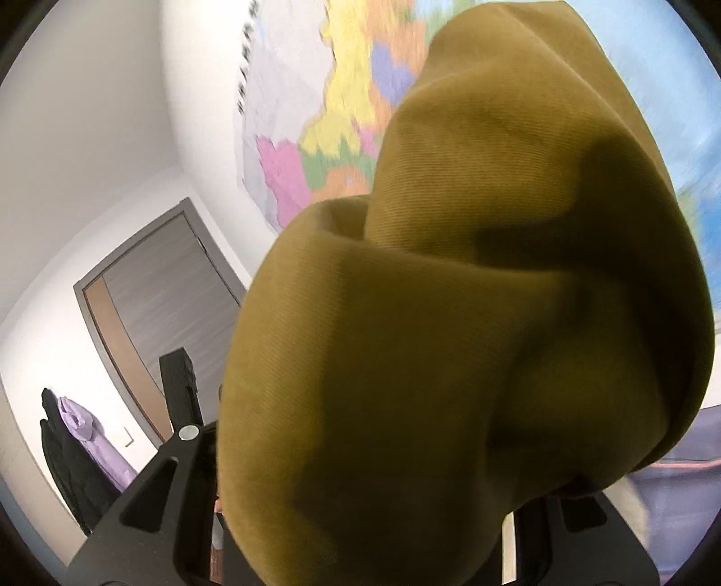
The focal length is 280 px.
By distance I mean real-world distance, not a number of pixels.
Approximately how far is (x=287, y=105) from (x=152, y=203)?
4.694 feet

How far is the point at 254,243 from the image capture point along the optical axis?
2.721 feet

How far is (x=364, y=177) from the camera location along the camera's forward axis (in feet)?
0.97

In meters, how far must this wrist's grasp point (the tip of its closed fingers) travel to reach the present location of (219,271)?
1.31

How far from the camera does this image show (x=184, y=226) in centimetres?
121.9

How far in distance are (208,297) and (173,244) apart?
36.2 centimetres

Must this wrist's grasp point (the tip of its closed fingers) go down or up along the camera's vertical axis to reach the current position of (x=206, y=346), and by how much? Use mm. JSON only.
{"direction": "down", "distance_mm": 231}

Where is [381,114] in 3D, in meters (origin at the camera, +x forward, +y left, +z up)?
(0.226, -0.020, 0.171)

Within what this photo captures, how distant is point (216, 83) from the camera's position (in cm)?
44.1

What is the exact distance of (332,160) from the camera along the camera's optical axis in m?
0.32

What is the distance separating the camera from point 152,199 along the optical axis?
1201 millimetres

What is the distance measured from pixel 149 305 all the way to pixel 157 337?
0.560 ft

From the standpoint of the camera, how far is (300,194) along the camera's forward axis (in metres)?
0.43

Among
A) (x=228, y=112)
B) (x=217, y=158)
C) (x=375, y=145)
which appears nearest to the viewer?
(x=375, y=145)

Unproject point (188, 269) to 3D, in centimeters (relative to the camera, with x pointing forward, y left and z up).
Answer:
(119.8, 87.3, 11.0)

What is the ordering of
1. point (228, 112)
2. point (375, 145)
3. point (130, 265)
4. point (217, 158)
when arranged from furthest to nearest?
point (130, 265) > point (217, 158) > point (228, 112) > point (375, 145)

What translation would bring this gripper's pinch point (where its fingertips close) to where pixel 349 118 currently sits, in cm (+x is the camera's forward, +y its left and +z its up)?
(12.7, 1.3, 22.3)

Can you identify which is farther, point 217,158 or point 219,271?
point 219,271

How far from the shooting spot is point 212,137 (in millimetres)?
631

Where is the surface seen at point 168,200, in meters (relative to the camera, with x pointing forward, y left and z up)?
(1.224, 1.087, 0.518)

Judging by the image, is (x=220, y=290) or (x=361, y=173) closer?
(x=361, y=173)

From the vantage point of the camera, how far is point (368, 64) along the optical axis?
0.19 meters

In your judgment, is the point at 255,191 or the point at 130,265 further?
the point at 130,265

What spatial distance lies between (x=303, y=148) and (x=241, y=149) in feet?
0.90

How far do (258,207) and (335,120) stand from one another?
413mm

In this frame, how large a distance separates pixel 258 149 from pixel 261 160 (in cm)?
2.3
